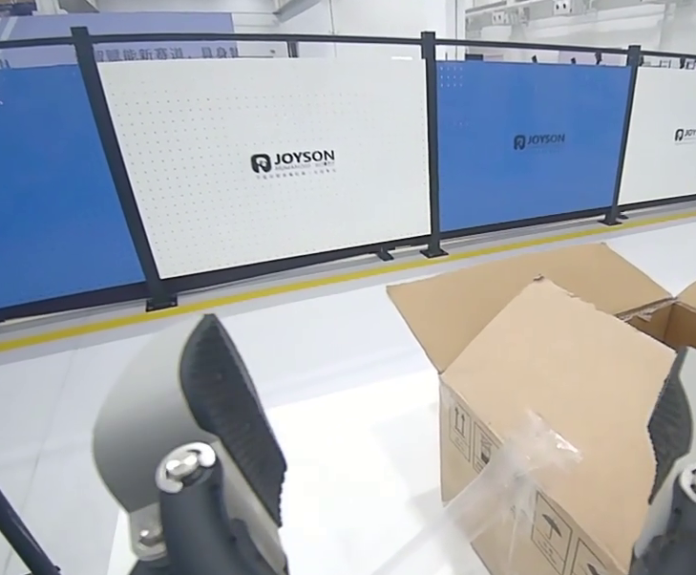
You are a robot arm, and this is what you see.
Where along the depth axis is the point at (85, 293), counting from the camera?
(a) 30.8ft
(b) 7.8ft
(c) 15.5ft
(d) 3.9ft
b
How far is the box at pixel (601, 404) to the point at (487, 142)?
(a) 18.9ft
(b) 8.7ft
b
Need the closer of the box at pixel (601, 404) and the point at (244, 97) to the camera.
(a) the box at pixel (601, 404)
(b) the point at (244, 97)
a
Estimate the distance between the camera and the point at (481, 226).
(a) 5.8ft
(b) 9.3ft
b
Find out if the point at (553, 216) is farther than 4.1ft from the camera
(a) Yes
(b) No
a
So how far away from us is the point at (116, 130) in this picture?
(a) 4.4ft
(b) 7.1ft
b
